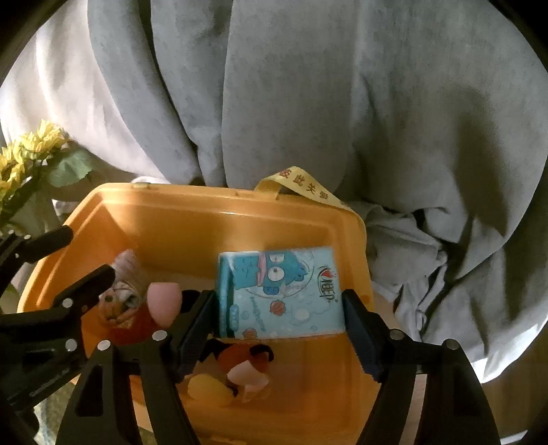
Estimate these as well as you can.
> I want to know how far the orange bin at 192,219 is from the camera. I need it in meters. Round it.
0.20 m
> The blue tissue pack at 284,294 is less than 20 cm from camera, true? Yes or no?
yes
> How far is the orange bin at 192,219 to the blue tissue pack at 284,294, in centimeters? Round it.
14 cm
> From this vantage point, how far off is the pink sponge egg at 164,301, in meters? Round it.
0.18 m
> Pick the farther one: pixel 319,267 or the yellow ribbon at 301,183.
the yellow ribbon at 301,183
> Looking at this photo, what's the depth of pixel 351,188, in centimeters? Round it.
28 cm
